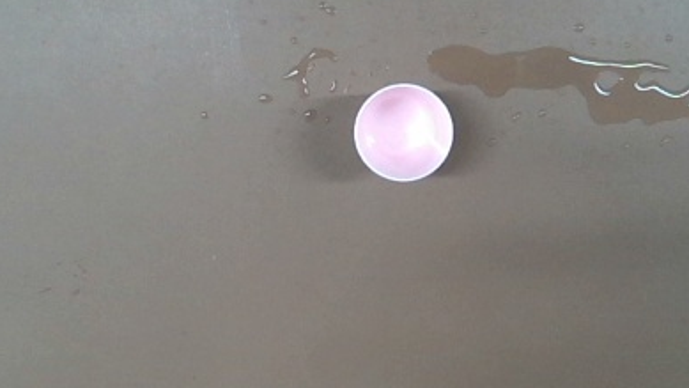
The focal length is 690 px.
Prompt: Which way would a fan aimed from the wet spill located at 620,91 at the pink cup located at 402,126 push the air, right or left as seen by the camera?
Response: left

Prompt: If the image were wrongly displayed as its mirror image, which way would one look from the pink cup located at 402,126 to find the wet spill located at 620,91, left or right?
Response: left

